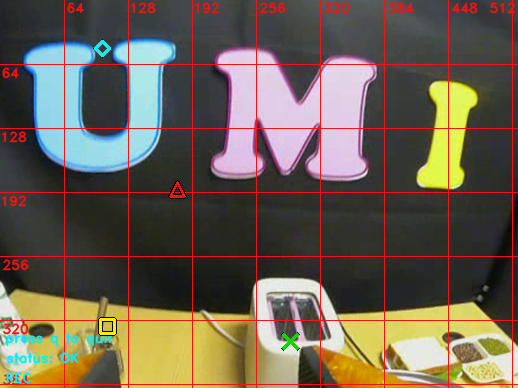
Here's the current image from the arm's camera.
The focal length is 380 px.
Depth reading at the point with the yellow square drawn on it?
From where the picture was taken, the point with the yellow square drawn on it is about 27.9 in away.
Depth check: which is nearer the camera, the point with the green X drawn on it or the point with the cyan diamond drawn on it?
From the camera's viewpoint, the closer of the point with the green X drawn on it and the point with the cyan diamond drawn on it is the point with the green X drawn on it.
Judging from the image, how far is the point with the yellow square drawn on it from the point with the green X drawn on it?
The actual distance between the point with the yellow square drawn on it and the point with the green X drawn on it is close to 16.7 in.
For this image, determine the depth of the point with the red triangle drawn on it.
Measured from the camera, the point with the red triangle drawn on it is 32.7 in away.
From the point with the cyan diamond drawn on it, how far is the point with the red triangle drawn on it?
Measured point to point, the point with the cyan diamond drawn on it and the point with the red triangle drawn on it are 15.5 in apart.
